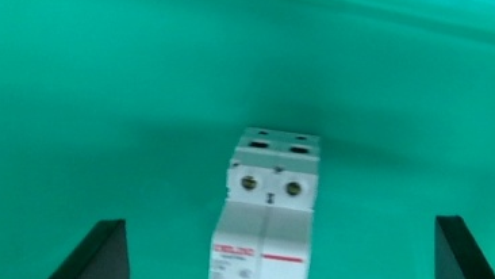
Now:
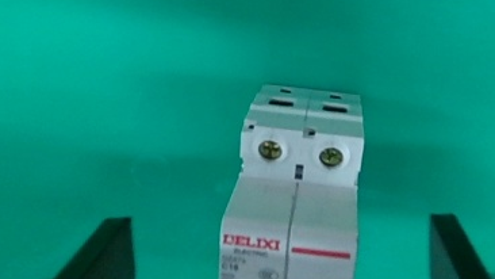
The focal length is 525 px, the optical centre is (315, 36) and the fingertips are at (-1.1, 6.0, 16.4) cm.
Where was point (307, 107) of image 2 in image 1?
[278, 149]
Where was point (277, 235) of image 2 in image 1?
[252, 245]
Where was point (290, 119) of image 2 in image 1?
[264, 159]
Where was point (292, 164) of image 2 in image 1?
[265, 192]
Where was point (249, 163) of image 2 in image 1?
[233, 191]
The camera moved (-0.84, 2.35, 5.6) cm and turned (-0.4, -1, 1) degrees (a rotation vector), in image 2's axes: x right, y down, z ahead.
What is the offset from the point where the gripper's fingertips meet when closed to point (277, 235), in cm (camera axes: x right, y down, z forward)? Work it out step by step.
Same point in image 1: (252, 245)
Lens distortion: small
Without the rotation = (252, 245) rotated by (0.4, 1, -1) degrees = (265, 241)
Parallax in x = 265 - 277 = -12 px
Pixels from centre = 265 - 315 = -50 px
Depth = (focal length × move right - pixels from centre × move ahead) / parallax = (525 × (-0.84) - (-50) × 5.6) / (-12) = (-441 - (-280)) / (-12) = -161 / (-12) = 13.4 cm
Right of the camera = (x - centre x) × depth / focal length = (277 - 315) × 13.4 / 525 = -1.0 cm
Down from the camera = (y - centre y) × depth / focal length = (235 - 36) × 13.4 / 525 = 5.1 cm
From the fingertips = (right, down, depth) - fingertips = (-1.0, 5.1, 13.4) - (-1.1, 6.0, 16.4) = (0.1, -0.9, -3.0) cm
If I closed now, would that point be between the fingertips? maybe
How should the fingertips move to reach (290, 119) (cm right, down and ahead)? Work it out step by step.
Same point in image 1: (264, 159)
Lens distortion: small
Without the rotation = (264, 159) rotated by (0.4, 1, -1) degrees = (275, 156)
Parallax in y = 156 - 119 = 37 px
Pixels from centre = 156 - 36 = 120 px
Depth = (focal length × move down - pixels from centre × move ahead) / parallax = (525 × 2.35 - 120 × 5.6) / 37 = (1233.75 - 672) / 37 = 561.75 / 37 = 15.2 cm
Right of the camera = (x - centre x) × depth / focal length = (290 - 315) × 15.2 / 525 = -0.7 cm
Down from the camera = (y - centre y) × depth / focal length = (119 - 36) × 15.2 / 525 = 2.4 cm
From the fingertips = (right, down, depth) - fingertips = (-0.7, 2.4, 15.2) - (-1.1, 6.0, 16.4) = (0.4, -3.6, -1.2) cm
If I closed now, would that point be between the fingertips? no
